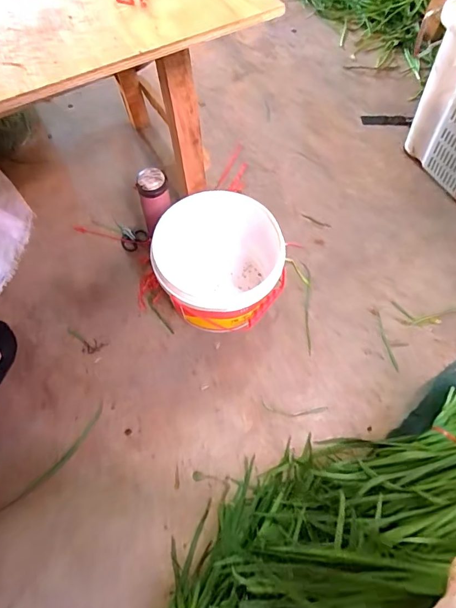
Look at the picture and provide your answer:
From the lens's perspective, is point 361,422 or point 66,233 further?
point 66,233

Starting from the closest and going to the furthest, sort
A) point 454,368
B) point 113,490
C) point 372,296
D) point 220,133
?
1. point 113,490
2. point 454,368
3. point 372,296
4. point 220,133

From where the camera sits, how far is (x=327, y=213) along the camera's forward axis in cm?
98.7

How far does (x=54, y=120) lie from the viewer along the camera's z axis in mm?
1097

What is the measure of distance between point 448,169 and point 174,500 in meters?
0.939

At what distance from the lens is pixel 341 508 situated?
59.4cm

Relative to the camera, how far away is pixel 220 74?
1180 mm

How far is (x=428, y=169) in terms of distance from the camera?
102.9 centimetres

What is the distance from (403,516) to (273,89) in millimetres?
1119

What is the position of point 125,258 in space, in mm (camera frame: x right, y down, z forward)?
(-231, -110, 918)

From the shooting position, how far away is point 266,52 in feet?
4.100

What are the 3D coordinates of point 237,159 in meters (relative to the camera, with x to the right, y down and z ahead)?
(0.027, -0.391, 1.053)

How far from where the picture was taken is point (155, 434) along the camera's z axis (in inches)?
29.88

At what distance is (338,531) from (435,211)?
76.6cm

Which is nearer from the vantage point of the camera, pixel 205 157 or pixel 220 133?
pixel 205 157

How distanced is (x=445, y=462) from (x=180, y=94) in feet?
2.302

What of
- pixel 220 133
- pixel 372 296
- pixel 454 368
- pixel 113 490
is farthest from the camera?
pixel 220 133

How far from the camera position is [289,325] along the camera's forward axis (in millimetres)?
855

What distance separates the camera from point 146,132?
113.1 centimetres

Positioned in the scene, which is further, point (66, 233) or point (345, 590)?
point (66, 233)

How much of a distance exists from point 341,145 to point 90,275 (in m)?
0.750

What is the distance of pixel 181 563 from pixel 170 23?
765 mm

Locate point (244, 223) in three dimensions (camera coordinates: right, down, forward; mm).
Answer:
(34, -171, 832)
